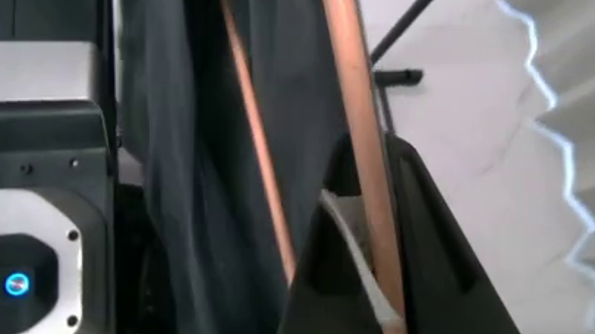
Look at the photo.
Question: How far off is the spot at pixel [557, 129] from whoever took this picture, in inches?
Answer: Roughly 52.0in from the viewpoint.

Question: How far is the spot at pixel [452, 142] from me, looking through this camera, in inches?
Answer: It's 49.6in away.

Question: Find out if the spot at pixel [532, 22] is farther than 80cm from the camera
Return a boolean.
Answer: true

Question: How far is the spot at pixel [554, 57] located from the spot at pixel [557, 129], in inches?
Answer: Just about 8.2in.

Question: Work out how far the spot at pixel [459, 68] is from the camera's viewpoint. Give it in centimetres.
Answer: Maybe 132.4cm.

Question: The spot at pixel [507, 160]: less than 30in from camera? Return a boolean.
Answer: false

